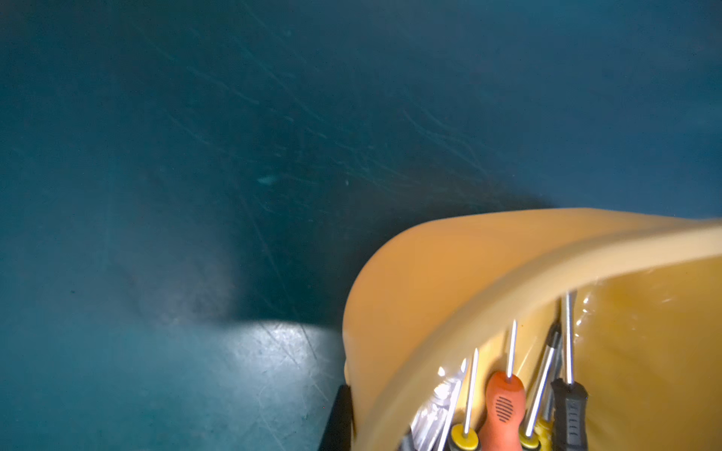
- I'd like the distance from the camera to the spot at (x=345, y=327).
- In this image, the depth of the spot at (x=345, y=327) is roughly 106 mm.
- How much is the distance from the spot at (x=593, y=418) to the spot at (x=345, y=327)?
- A string stretched from the spot at (x=593, y=418) to the spot at (x=345, y=327) would measure 146 mm.
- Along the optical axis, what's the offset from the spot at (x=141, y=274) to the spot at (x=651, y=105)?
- Depth-wise, the spot at (x=651, y=105) exceeds the spot at (x=141, y=274) by 28 mm.
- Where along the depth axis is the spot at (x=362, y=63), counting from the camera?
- In this image, the depth of the spot at (x=362, y=63) is roughly 82 mm.
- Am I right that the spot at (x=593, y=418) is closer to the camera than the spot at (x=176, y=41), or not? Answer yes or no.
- no
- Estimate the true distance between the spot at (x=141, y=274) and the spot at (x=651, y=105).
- The direct distance between the spot at (x=141, y=274) and the spot at (x=651, y=105) works out to 217 mm.
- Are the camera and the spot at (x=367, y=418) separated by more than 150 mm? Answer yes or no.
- no
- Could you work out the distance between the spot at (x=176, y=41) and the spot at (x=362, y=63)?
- The vector from the spot at (x=176, y=41) to the spot at (x=362, y=63) has a length of 53 mm.
